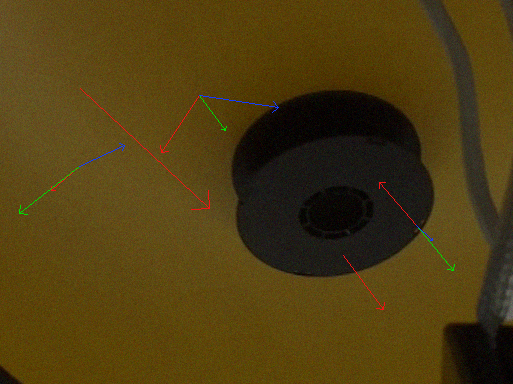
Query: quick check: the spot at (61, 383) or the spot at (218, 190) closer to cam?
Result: spot at (218, 190)
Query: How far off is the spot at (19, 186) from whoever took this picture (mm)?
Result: 858
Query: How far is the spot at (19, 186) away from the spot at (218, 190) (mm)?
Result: 197
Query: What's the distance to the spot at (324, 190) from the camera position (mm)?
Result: 807
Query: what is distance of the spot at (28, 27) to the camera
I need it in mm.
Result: 734
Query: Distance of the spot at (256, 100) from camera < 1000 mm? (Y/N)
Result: Y.
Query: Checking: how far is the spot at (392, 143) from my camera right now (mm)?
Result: 786
